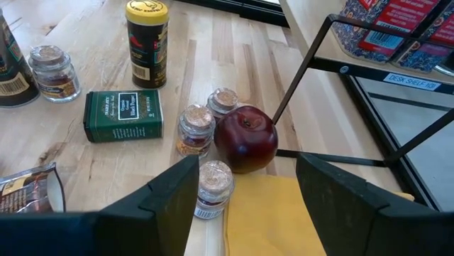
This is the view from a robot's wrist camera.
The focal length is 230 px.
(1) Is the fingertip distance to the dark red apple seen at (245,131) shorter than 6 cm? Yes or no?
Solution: No.
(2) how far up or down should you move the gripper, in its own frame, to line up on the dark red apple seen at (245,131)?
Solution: Down by 2.9 cm.
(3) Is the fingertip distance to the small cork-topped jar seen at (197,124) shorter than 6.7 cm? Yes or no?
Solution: No.
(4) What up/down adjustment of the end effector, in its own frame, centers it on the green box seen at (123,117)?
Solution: Down by 2.4 cm.
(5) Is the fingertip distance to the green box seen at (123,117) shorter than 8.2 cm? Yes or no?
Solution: No.
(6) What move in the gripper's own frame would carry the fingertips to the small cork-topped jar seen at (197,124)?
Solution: Left by 4.0 cm / down by 2.5 cm / forward by 12.5 cm.
